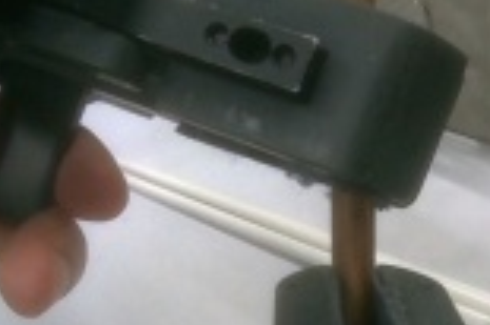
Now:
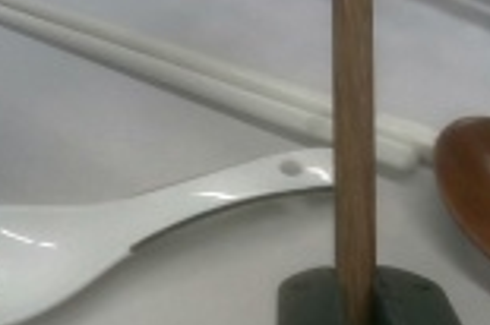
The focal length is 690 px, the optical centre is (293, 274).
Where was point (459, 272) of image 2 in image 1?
out of view
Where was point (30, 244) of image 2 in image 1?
out of view
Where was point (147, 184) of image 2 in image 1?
out of view
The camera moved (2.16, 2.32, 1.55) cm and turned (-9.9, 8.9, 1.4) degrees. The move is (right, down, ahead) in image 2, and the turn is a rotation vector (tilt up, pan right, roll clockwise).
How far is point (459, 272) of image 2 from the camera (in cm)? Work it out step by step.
Match in image 1: out of view, so can't triangulate
Depth ≈ 18.4 cm
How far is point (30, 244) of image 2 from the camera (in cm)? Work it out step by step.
Match in image 1: out of view, so can't triangulate
Depth ≈ 19.2 cm
